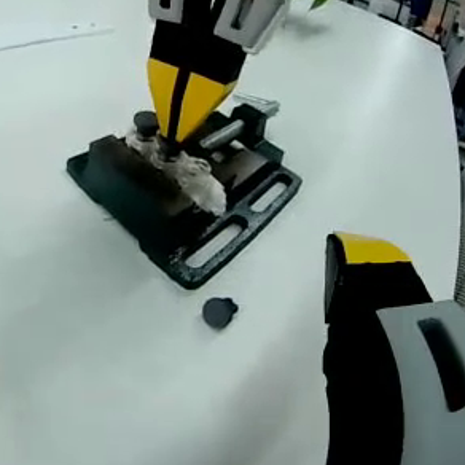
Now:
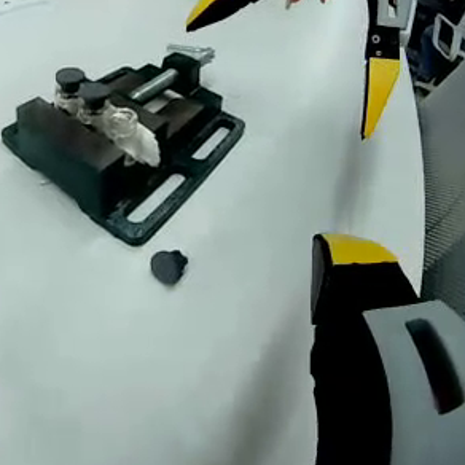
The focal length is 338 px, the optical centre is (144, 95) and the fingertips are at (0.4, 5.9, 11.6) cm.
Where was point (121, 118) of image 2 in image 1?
[196, 169]
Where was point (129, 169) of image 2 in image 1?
[195, 216]
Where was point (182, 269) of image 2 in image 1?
[231, 316]
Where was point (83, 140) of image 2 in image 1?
[154, 184]
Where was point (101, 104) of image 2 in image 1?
[176, 152]
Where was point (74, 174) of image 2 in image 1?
[140, 214]
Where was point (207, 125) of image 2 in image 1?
[267, 178]
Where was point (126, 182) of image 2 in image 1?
[188, 227]
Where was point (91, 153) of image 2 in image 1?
[162, 198]
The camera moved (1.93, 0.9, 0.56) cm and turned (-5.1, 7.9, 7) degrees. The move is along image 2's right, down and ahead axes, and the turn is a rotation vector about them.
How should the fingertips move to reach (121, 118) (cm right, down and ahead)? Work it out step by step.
Same point in image 1: (196, 169)
Lens distortion: small
With the camera's turn undone = (196, 169) rotated by (5.1, -7.9, -7) degrees = (155, 133)
Parallax in x = 155 - 121 = 34 px
Pixels from centre = 155 - 144 = 11 px
Depth = (focal length * move right - pixels from centre * move ahead) / parallax = (338 * 1.93 - 11 * 0.56) / 34 = (652.34 - 6.16) / 34 = 646.18 / 34 = 19.0 cm
Right of the camera = (x - centre x) * depth / focal length = (121 - 144) * 19.0 / 338 = -1.3 cm
Down from the camera = (y - centre y) * depth / focal length = (118 - 95) * 19.0 / 338 = 1.3 cm
From the fingertips = (right, down, depth) - fingertips = (-1.3, 1.3, 19.0) - (0.4, 5.9, 11.6) = (-1.7, -4.6, 7.4) cm
Between the fingers? no
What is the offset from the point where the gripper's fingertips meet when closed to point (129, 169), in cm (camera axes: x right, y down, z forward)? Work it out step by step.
Same point in image 1: (195, 216)
Lens distortion: too large to triangulate
Depth by eye ~ 19.3 cm
Right of the camera = (x - centre x) * depth / focal length = (129 - 144) * 19.3 / 338 = -0.9 cm
Down from the camera = (y - centre y) * depth / focal length = (169 - 95) * 19.3 / 338 = 4.2 cm
From the fingertips = (right, down, depth) - fingertips = (-0.9, 4.2, 19.3) - (0.4, 5.9, 11.6) = (-1.3, -1.7, 7.7) cm
Between the fingers? no
